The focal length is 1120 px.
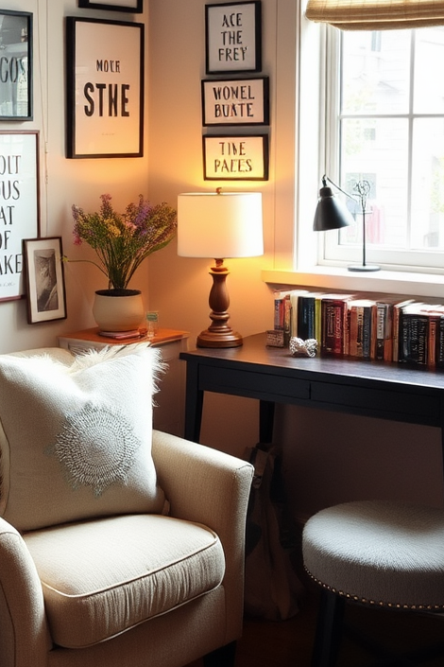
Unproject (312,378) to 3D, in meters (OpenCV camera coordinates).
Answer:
(0.25, 0.12, 3.20)

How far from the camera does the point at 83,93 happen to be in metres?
3.62

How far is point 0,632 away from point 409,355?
141cm

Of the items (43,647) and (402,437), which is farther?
(402,437)

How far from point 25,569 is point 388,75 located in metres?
1.99

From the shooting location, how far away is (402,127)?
3.56m

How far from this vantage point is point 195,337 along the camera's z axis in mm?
3934

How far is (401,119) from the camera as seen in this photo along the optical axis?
3.56 metres

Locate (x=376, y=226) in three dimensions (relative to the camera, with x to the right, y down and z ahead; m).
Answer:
(0.50, -0.35, 3.65)

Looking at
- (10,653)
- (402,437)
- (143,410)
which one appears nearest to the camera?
(10,653)

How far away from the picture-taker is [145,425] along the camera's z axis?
118 inches

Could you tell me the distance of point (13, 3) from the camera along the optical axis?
3320mm

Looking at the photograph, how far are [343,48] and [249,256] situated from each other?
754 millimetres

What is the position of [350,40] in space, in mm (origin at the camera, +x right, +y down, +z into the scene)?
(416, -949, 3620)

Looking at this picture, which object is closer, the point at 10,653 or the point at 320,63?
the point at 10,653

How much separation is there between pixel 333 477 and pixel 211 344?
62 cm

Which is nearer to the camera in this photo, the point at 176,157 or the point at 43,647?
the point at 43,647

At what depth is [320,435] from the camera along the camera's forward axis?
12.2ft

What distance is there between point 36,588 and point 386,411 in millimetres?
1106

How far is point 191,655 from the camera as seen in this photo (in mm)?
2875

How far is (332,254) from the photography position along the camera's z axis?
3.73m

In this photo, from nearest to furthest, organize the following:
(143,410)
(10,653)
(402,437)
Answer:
(10,653)
(143,410)
(402,437)

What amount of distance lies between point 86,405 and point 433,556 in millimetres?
908
